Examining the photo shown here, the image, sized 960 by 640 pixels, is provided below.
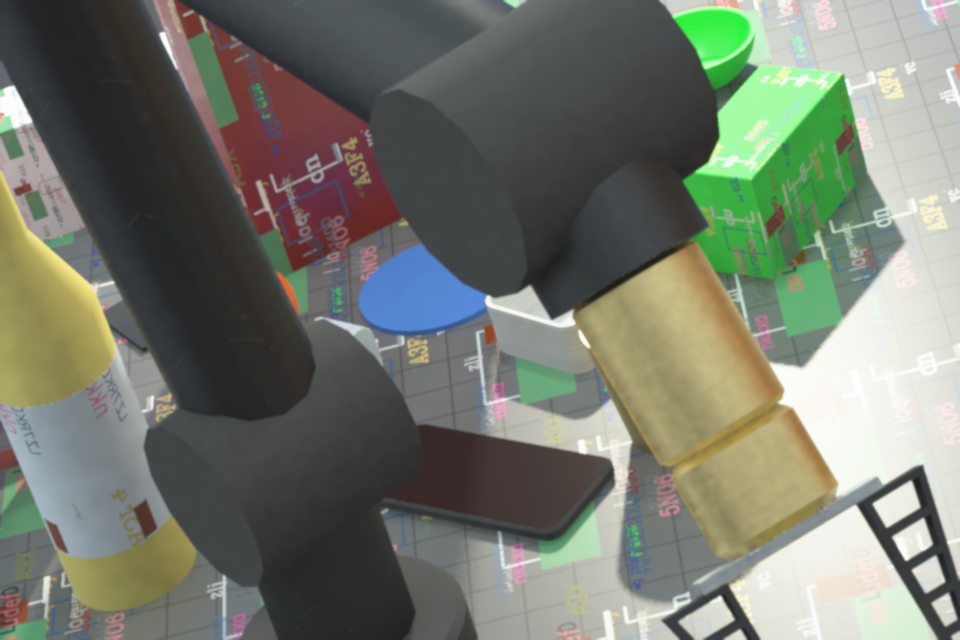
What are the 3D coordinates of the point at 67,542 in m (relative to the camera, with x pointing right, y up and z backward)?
(-0.238, -0.128, -2.016)

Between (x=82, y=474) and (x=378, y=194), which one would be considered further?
(x=378, y=194)

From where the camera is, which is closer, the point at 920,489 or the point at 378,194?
the point at 920,489

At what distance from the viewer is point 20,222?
1.929 meters

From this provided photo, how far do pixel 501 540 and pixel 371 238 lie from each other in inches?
14.45

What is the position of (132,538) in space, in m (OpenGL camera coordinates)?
(-0.200, -0.126, -2.011)

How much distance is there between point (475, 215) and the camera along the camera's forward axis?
143.4cm

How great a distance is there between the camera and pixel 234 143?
223.4 centimetres

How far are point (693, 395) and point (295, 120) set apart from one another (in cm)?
85.5

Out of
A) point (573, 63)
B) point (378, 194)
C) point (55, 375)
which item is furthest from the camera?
point (378, 194)

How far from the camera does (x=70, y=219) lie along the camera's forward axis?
7.901 feet

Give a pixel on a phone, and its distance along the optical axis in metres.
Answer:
(500,483), 2.025 metres

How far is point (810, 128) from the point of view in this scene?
7.039 ft

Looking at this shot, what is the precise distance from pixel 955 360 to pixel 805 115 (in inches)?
8.07

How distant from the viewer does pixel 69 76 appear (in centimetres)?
172.7

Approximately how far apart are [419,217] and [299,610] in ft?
1.417

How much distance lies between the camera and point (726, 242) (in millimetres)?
2141

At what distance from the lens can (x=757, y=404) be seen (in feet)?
4.710

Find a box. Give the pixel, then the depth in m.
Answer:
[776, 169], 2.119 m
